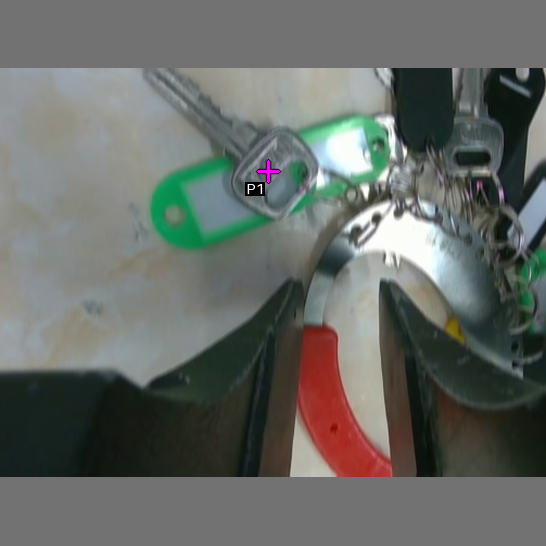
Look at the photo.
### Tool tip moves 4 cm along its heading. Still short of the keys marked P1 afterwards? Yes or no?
no

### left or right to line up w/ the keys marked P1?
The keys marked P1 lies to the gripper's left.

